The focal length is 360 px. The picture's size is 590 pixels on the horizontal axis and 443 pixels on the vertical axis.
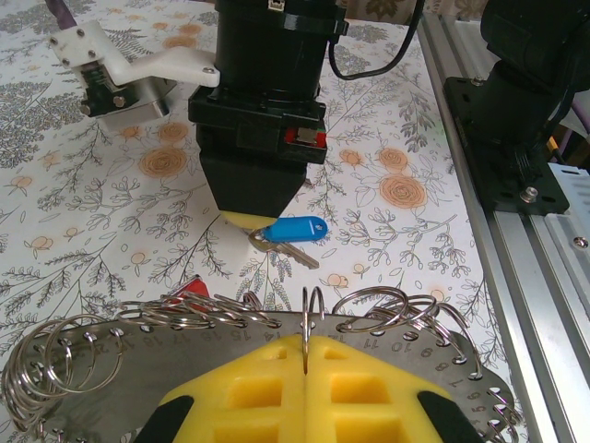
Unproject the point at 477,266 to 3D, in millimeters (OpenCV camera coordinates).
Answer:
(129, 32, 257)

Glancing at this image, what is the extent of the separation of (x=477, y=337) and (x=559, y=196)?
16.5 cm

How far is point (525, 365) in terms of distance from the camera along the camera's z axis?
0.700ft

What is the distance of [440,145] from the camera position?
0.34 meters

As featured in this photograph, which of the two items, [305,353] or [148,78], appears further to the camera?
[148,78]

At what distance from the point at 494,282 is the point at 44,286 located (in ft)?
0.98

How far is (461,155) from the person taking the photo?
33.8cm

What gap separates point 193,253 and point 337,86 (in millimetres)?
259

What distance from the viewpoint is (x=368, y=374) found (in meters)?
0.07

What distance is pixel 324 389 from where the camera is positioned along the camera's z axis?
0.217 ft

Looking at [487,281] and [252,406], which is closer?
[252,406]

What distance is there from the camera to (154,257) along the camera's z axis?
0.24 m

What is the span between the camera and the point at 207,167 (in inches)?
7.68

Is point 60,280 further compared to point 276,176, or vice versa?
point 60,280

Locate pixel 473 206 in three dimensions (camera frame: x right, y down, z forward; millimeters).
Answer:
(145, -13, 296)

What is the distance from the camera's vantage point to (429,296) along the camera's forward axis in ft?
0.74

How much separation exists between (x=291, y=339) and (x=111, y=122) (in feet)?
0.54

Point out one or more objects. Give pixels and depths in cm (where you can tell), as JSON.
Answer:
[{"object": "small wire ring", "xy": [312, 309]}, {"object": "aluminium rail", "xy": [516, 249], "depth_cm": 27.0}, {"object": "keyring", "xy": [111, 369]}, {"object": "blue key", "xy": [290, 231], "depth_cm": 25.9}]
